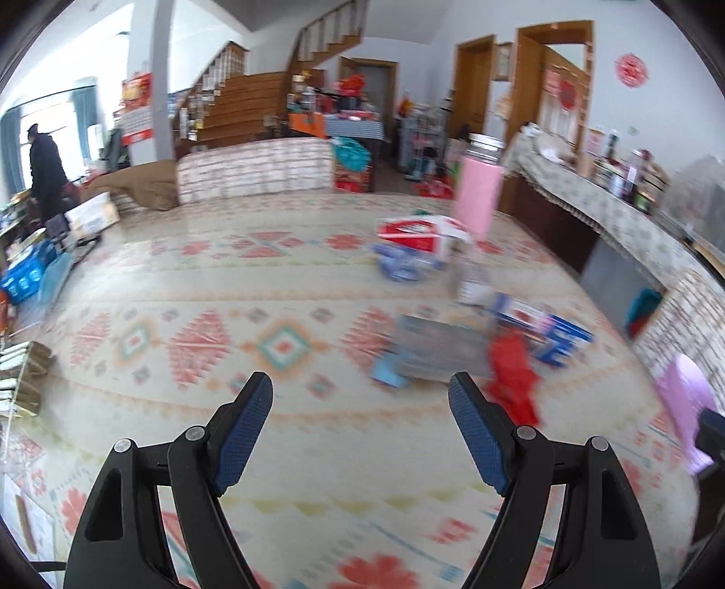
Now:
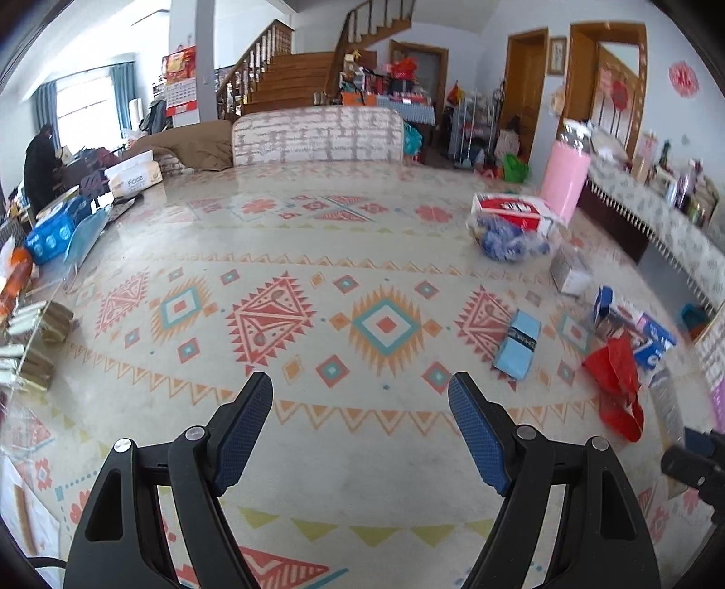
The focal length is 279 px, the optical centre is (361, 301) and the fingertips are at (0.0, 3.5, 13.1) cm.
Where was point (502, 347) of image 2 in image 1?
[381, 359]
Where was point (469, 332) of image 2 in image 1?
[352, 348]
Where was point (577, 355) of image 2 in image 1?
[464, 360]
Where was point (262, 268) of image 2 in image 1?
[194, 305]
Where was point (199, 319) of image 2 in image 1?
[147, 351]
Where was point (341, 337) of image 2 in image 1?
[249, 359]
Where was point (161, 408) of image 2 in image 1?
[124, 420]
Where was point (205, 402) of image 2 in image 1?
[154, 413]
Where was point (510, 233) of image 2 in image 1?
[404, 254]
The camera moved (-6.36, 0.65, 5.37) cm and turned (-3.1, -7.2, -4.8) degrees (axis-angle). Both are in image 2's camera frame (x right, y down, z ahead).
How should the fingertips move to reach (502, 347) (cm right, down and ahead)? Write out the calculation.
Same point in image 1: (381, 359)
Lens distortion: too large to triangulate
Depth ≈ 18.2 cm
Right of the camera ≈ 10.2 cm
Down from the camera ≈ 3.3 cm
From the fingertips = (right, down, depth) - fingertips = (10.2, 3.3, 18.2) - (0.0, 3.5, 13.1) = (10.2, -0.2, 5.1) cm
Would closing now pinch that exact spot? no
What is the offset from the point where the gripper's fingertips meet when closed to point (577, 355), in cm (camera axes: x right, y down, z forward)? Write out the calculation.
Same point in image 1: (464, 360)
Lens distortion: too large to triangulate
Depth ≈ 19.0 cm
Right of the camera ≈ 19.2 cm
Down from the camera ≈ 4.8 cm
From the fingertips = (right, down, depth) - fingertips = (19.2, 4.8, 19.0) - (0.0, 3.5, 13.1) = (19.2, 1.3, 5.9) cm
Would closing now pinch that exact spot? no
